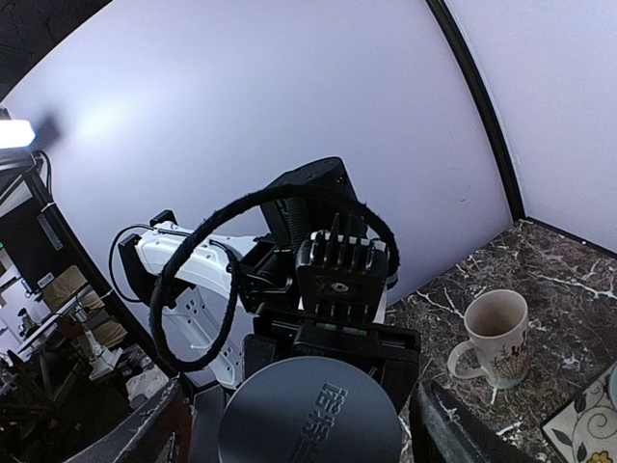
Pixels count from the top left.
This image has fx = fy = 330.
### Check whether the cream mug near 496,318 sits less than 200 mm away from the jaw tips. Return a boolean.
False

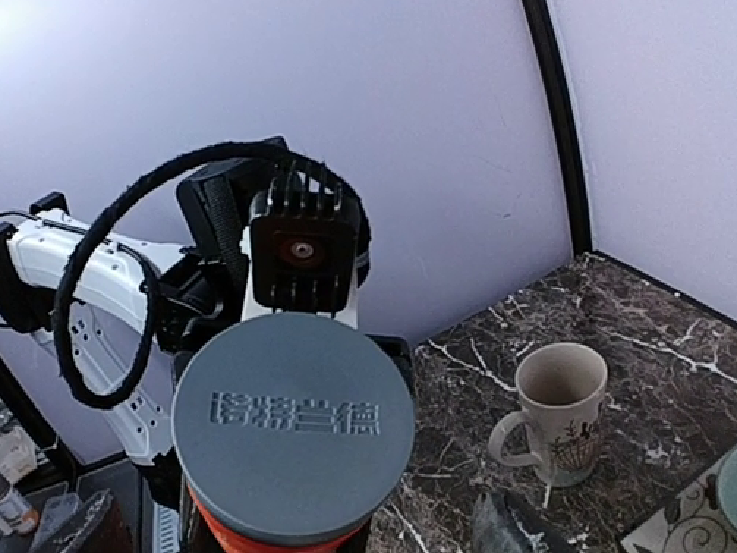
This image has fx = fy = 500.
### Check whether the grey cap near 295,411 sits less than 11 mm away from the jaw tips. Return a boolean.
False

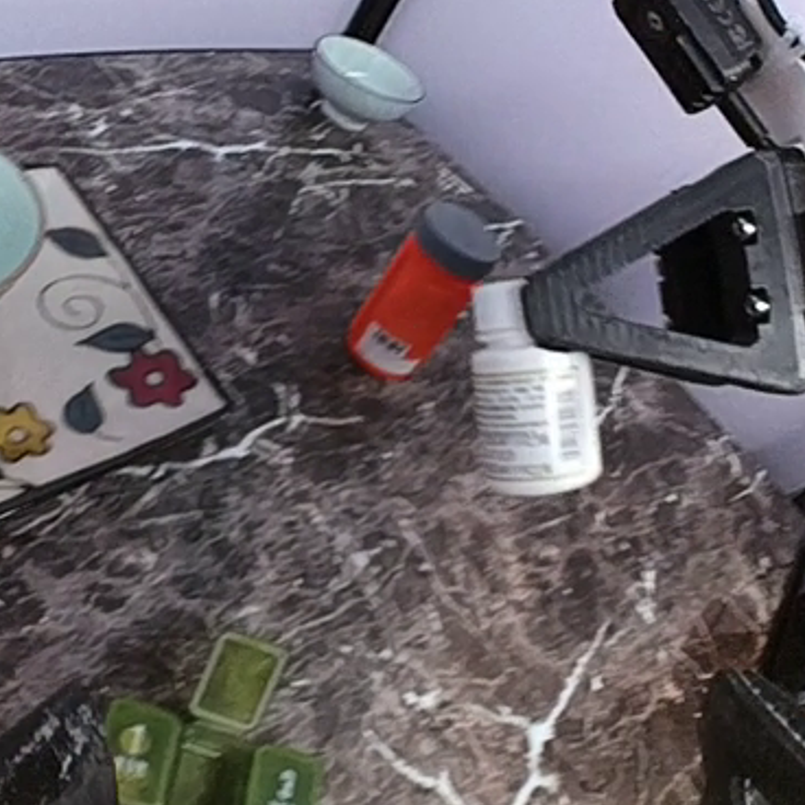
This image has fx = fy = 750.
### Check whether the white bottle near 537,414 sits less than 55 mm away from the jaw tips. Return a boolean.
False

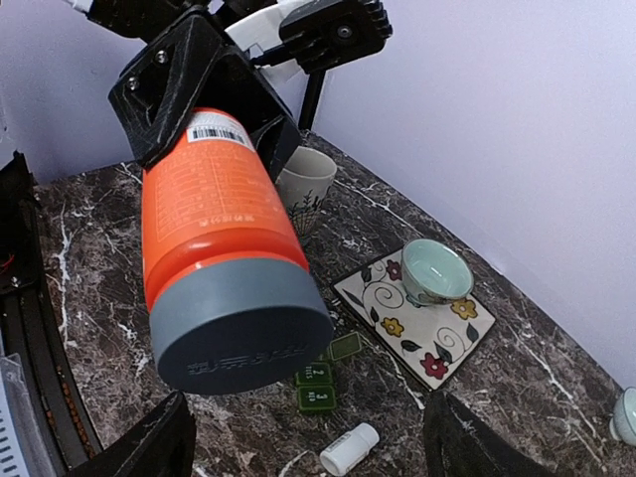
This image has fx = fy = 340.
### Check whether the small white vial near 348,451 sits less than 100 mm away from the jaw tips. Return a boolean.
False

